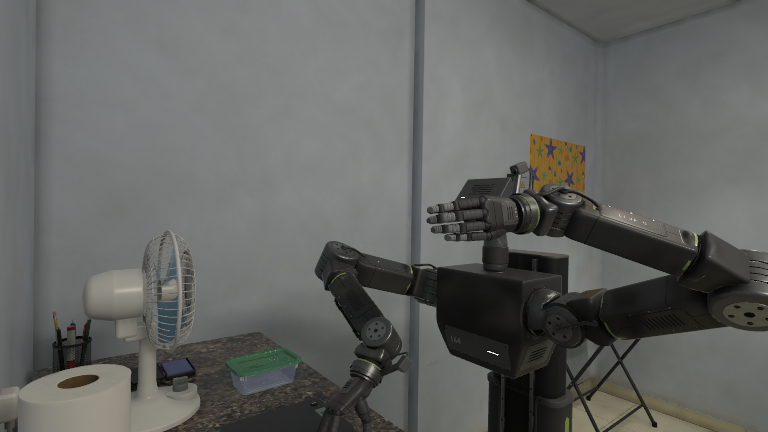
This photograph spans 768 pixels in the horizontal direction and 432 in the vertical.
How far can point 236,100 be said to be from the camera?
1.488 metres

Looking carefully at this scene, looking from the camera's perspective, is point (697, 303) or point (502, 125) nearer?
point (697, 303)

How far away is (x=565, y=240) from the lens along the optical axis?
9.299 feet

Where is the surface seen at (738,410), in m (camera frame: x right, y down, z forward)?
(2.179, 1.196, 2.441)

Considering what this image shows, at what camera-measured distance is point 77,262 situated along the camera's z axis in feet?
3.963

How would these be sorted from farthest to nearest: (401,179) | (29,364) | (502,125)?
(502,125)
(401,179)
(29,364)

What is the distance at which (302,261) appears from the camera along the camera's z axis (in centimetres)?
166.5

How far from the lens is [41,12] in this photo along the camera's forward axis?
114.7 cm

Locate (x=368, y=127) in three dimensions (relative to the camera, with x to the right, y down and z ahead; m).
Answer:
(-0.073, -0.414, 1.859)

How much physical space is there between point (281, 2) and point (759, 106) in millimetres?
2779

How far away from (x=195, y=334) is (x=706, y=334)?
3.008 m

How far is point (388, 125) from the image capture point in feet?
6.335

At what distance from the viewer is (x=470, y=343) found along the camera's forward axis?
984 mm

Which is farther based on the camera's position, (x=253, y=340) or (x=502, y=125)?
(x=502, y=125)

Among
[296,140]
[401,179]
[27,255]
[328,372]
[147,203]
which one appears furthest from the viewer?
[401,179]

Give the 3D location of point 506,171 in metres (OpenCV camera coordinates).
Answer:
(0.739, -0.268, 2.394)

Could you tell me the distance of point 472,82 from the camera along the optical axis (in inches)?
86.24

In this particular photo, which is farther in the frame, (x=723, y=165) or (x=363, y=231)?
(x=723, y=165)

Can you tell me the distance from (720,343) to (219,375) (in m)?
2.973

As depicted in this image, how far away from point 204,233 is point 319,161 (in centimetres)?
54.9

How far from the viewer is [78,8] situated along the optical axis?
119.8 centimetres

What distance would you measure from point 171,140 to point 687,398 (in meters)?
3.374

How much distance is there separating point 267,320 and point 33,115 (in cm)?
98.4
